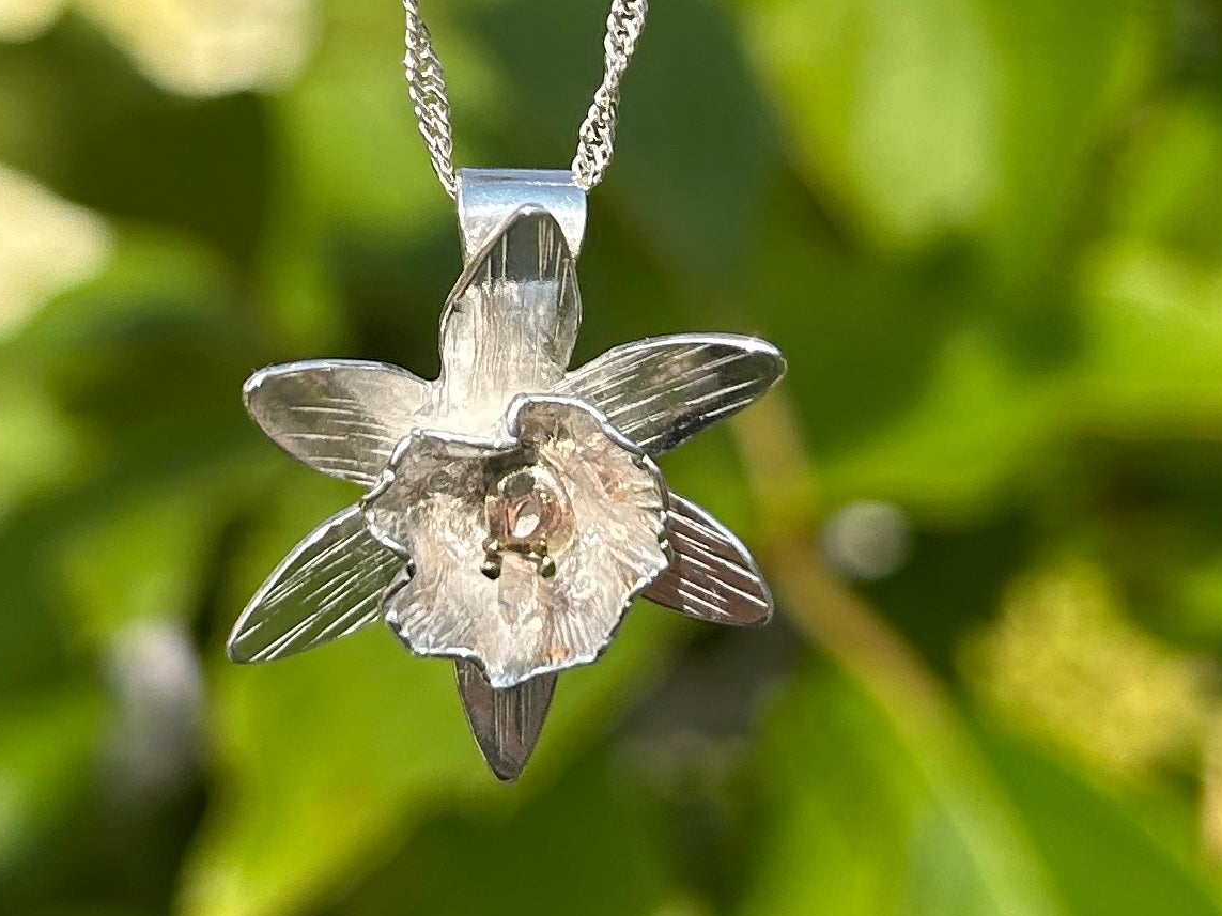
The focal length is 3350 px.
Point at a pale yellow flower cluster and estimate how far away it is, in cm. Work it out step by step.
Location: (1089, 674)
Opposite edges: (999, 616), (1197, 745)
Span in the image = √((1197 − 999)² + (745 − 616)²) = 236 px
Actual span ≈ 2.4 cm
Depth = focal length × actual span / span in the image = 3350 × 2.4 / 236 = 34.1 cm
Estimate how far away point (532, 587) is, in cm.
24.8
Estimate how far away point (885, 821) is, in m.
0.319
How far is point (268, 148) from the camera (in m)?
0.325
